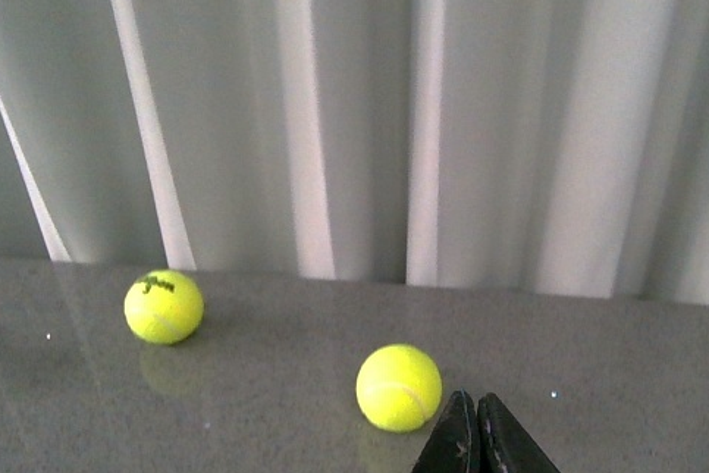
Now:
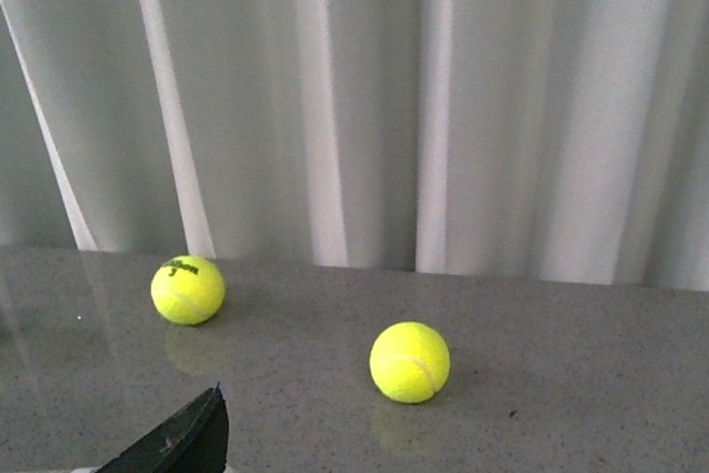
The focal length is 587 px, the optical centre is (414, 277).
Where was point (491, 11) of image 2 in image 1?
[485, 11]
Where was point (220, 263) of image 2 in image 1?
[200, 276]
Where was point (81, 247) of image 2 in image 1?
[54, 258]
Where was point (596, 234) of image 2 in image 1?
[595, 245]
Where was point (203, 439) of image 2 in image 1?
on the gripper
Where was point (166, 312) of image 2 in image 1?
[140, 331]
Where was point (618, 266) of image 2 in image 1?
[618, 279]
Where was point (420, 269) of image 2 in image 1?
[410, 282]
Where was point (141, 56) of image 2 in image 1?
[114, 58]
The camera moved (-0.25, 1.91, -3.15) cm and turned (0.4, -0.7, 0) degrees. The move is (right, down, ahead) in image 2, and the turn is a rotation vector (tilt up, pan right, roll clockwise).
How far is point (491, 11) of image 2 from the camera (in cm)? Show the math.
Same point in image 1: (485, 11)
Lens distortion: small
Corrected for the turn = (485, 11) rotated by (-0.4, 0.7, 0) degrees = (492, 16)
Parallax in y = 16 - 11 = 5 px, too small to triangulate
Depth ≈ 55.2 cm
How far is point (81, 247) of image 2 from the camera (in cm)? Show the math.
Same point in image 1: (54, 258)
Lens distortion: small
Corrected for the turn = (54, 258) rotated by (-0.4, 0.7, 0) degrees = (64, 262)
Parallax in x = 64 - 81 = -17 px
Pixels from centre = 64 - 414 = -350 px
Depth = (focal length * move right - pixels from centre * move ahead) / parallax = (587 * (-0.25) - (-350) * (-3.15)) / (-17) = (-146.75 - 1102.5) / (-17) = -1249.25 / (-17) = 73.5 cm
